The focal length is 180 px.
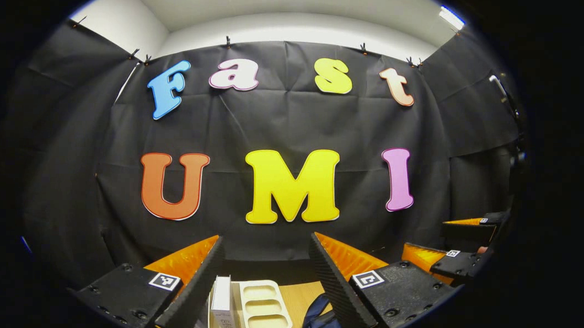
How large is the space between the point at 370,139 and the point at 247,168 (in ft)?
1.58

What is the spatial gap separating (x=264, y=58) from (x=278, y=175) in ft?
1.94

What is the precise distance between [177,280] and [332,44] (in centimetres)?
101.8

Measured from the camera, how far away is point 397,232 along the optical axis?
59.7 centimetres

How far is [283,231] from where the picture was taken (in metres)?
0.55

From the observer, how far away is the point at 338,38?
2.395 feet

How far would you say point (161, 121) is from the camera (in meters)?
0.54

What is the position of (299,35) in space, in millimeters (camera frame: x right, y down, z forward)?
(72, -811, 721)

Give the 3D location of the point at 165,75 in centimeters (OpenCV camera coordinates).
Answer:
(-59.0, -49.6, 57.4)

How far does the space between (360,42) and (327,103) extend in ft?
1.96

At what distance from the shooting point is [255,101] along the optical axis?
0.61m

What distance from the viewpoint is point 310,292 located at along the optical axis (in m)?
0.49

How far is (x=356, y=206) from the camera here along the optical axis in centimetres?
58.6

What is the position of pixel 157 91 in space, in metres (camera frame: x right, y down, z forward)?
(-0.599, -0.383, 0.560)

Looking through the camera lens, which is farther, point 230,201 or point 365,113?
point 365,113

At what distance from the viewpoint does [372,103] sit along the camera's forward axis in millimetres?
653

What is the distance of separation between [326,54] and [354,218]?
0.81 m

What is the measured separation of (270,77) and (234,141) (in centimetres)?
34.2

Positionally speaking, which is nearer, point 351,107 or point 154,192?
point 154,192

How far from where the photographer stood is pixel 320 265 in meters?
0.11
